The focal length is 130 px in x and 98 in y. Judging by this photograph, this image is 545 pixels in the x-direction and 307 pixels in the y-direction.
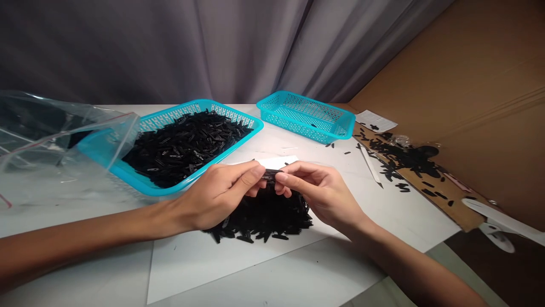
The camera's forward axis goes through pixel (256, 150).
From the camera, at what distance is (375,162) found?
0.366 m

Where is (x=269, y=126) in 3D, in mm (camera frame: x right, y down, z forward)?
(39, -96, 401)

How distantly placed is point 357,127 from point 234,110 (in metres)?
0.434

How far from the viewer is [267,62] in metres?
0.356

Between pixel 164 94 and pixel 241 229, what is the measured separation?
0.510m

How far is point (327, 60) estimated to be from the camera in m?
0.390

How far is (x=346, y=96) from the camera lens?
575 millimetres

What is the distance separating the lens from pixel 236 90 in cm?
46.2

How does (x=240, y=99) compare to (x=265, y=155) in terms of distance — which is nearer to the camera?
(x=265, y=155)

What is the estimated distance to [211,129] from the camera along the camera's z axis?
0.937ft

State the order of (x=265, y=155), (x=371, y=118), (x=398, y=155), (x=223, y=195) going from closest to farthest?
(x=223, y=195)
(x=265, y=155)
(x=398, y=155)
(x=371, y=118)

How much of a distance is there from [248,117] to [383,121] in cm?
51.2

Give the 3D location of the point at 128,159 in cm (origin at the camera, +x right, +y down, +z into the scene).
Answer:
(-22.7, 2.0, 23.7)

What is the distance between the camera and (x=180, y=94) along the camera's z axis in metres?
0.420

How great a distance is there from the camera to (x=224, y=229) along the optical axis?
0.667 ft

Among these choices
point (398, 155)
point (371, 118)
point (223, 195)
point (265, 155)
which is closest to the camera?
point (223, 195)

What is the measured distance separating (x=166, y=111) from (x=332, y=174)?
1.166ft

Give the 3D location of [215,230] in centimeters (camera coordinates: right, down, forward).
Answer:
(-6.2, 16.2, 20.2)

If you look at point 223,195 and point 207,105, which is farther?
point 207,105

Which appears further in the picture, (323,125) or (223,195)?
(323,125)

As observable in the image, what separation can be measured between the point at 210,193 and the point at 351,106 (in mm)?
731

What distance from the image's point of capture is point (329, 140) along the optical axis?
0.387 metres

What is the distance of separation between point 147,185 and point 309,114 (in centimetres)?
51.8
